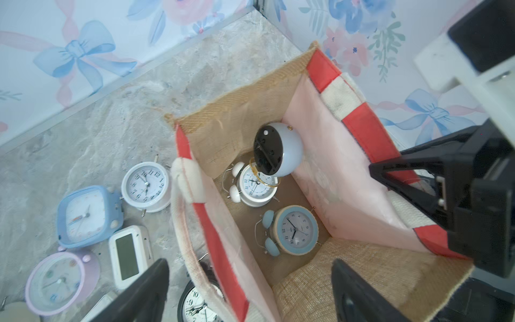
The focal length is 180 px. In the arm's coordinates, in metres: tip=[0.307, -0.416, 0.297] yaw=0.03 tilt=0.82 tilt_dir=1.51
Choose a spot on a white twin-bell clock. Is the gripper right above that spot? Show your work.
White twin-bell clock: pixel (257, 185)
Going straight down, the gripper lands at: (240, 241)
Offset right in the image ≈ 0.031 m
Offset up in the image ≈ 0.096 m
Image right, in the arm's axes = (cos(yaw), sin(yaw)) = (cos(0.03), sin(0.03)) = (1.000, 0.030)
Image up, in the arm's axes = (-sin(yaw), cos(yaw)) = (-0.030, 1.000)
Move = offset right * image right + offset up * image up = 0.031 * (1.000, 0.030) + 0.096 * (-0.030, 1.000) = (0.028, 0.097) m
Goal = tip + move = (0.307, -0.416) + (0.028, 0.097) = (0.335, -0.319) m
Distance to move = sqrt(0.028^2 + 0.097^2) = 0.101 m
Lined up (within 0.02 m)? 0.101 >= 0.02, so no
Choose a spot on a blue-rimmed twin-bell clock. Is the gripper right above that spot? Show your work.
Blue-rimmed twin-bell clock: pixel (297, 230)
Going straight down, the gripper lands at: (240, 241)
Offset right in the image ≈ 0.104 m
Offset up in the image ≈ 0.019 m
Image right, in the arm's axes = (cos(yaw), sin(yaw)) = (cos(0.03), sin(0.03)) = (1.000, 0.030)
Image up, in the arm's axes = (-sin(yaw), cos(yaw)) = (-0.030, 1.000)
Move = offset right * image right + offset up * image up = 0.104 * (1.000, 0.030) + 0.019 * (-0.030, 1.000) = (0.103, 0.022) m
Goal = tip + move = (0.307, -0.416) + (0.103, 0.022) = (0.410, -0.394) m
Distance to move = sqrt(0.103^2 + 0.022^2) = 0.105 m
Lined up (within 0.02 m)? 0.105 >= 0.02, so no
